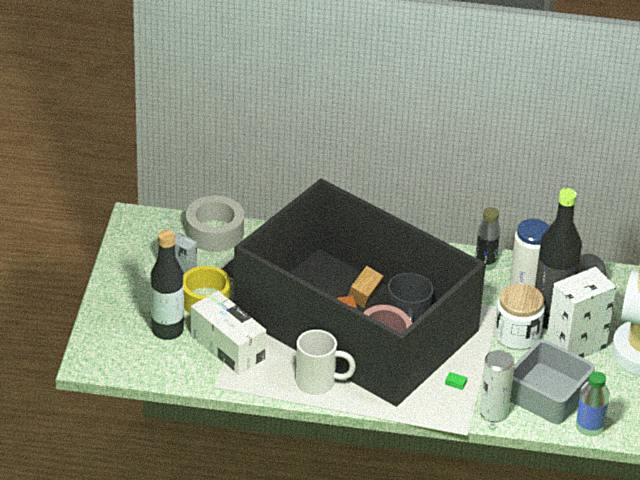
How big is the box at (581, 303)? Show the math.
True size ≈ 15.7 cm
Edge pixels: (574, 353), (587, 270)
Size in the image = √((587 − 574)² + (353 − 270)²) = 84 px
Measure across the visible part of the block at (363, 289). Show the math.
True size ≈ 6.6 cm
Edge pixels: (355, 301), (375, 272)
Size in the image = √((375 − 355)² + (301 − 272)²) = 35 px
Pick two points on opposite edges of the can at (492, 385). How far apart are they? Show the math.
True size ≈ 5.1 cm
Edge pixels: (482, 384), (511, 387)
Size in the image = √((511 − 482)² + (387 − 384)²) = 29 px
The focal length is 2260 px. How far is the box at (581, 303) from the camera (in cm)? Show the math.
Depth = focal length × true size / size in the image = 2260 × 15.7 / 84 = 422.4 cm
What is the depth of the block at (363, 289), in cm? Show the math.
Depth = focal length × true size / size in the image = 2260 × 6.6 / 35 = 426.2 cm
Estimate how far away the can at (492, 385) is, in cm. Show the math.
Depth = focal length × true size / size in the image = 2260 × 5.1 / 29 = 397.4 cm
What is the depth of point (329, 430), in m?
5.16
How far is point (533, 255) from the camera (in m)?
4.22
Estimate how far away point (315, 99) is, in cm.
455.4
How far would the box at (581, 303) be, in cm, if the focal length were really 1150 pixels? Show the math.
Depth = focal length × true size / size in the image = 1150 × 15.7 / 84 = 214.9 cm
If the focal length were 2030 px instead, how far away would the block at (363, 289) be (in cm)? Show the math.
Depth = focal length × true size / size in the image = 2030 × 6.6 / 35 = 382.8 cm
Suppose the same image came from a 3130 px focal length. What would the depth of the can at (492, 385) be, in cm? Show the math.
Depth = focal length × true size / size in the image = 3130 × 5.1 / 29 = 550.4 cm
